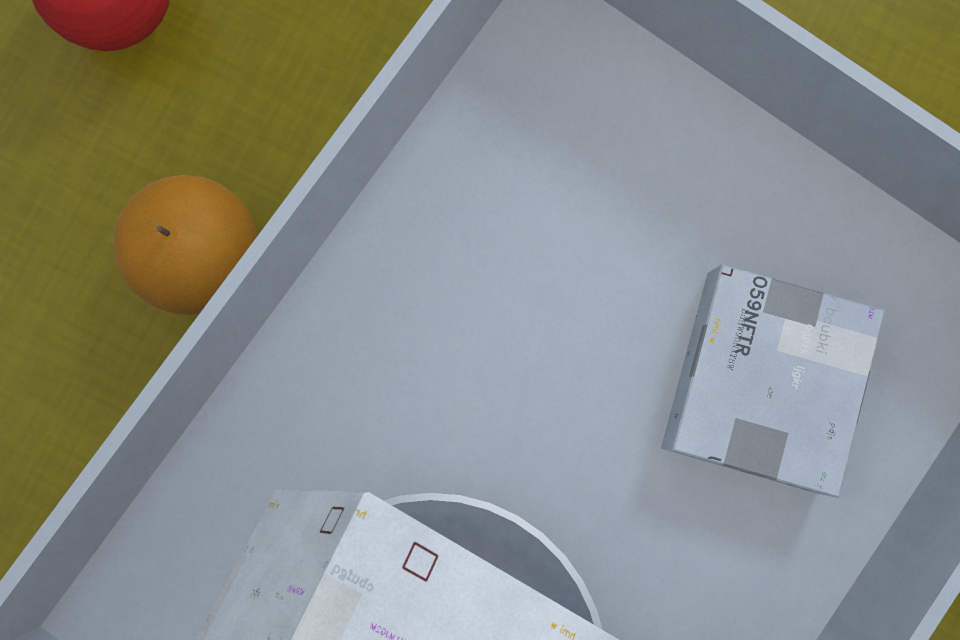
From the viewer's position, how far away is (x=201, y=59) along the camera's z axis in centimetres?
47.2

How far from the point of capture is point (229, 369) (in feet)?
1.487

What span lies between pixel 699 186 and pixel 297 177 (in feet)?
0.624

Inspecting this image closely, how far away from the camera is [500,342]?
0.456m

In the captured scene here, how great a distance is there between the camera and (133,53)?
47.2 cm

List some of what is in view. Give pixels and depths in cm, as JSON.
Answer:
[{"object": "box", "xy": [773, 380], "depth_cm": 42.5}]

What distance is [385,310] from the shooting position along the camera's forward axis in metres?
0.457

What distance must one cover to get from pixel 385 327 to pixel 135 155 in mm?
146

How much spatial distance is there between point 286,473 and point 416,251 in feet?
0.389

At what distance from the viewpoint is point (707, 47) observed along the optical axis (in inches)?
17.64

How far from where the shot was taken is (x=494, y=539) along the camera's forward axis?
42.8cm

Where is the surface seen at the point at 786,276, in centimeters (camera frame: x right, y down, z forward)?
(14.3, -2.0, 45.9)

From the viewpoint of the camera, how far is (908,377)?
454 millimetres

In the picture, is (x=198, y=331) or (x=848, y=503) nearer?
(x=198, y=331)

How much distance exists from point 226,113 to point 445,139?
0.347 ft

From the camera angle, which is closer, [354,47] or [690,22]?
[690,22]

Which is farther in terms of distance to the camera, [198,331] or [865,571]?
[865,571]

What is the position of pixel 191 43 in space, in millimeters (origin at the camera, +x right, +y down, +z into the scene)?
(-139, -133, 473)
